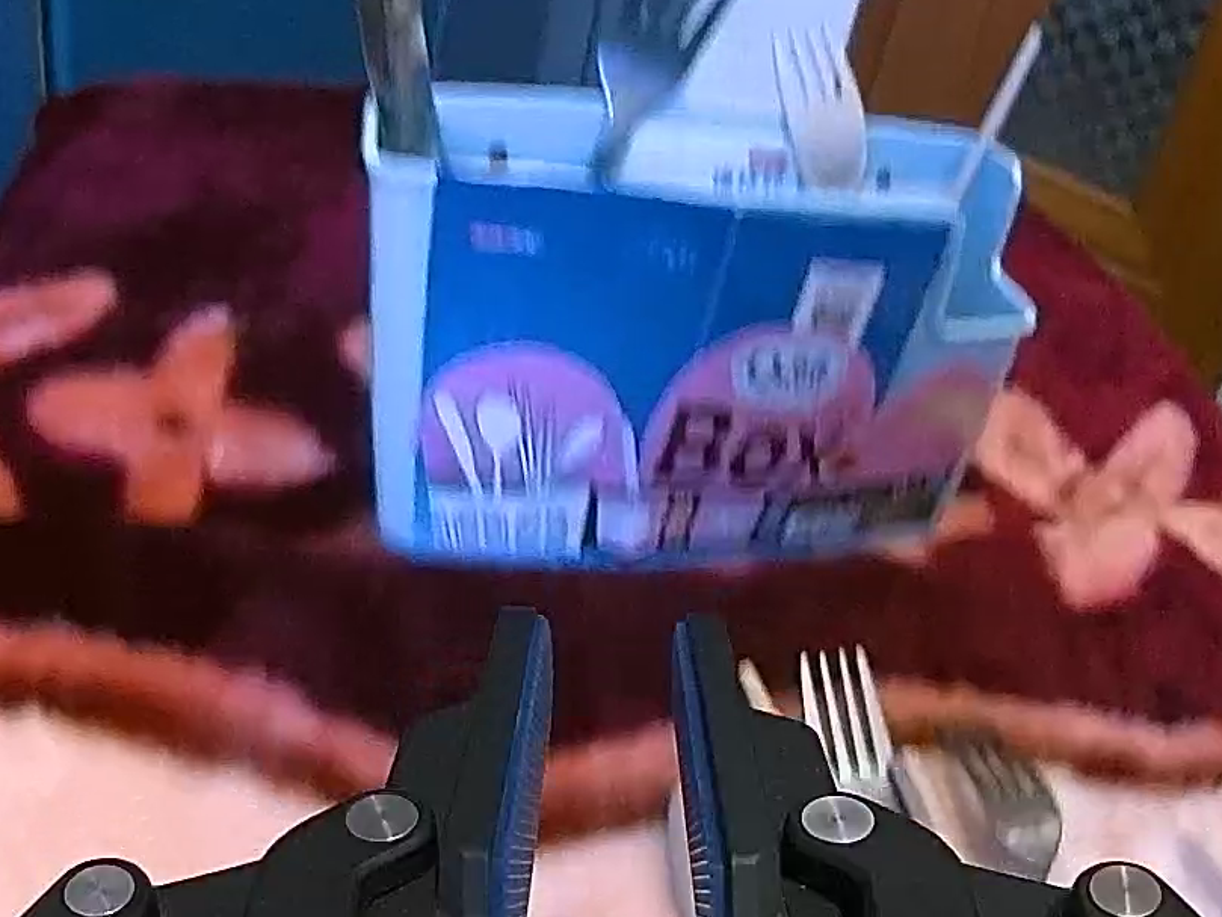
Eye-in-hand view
**Question:** To centre the white plastic fork at pixel <823, 97> by extending the frame, which side should I extend, left or right?
**Answer:** right

**Question:** Which side of the photo is the white plastic fork at pixel <823, 97> on, right or left?
**Answer:** right

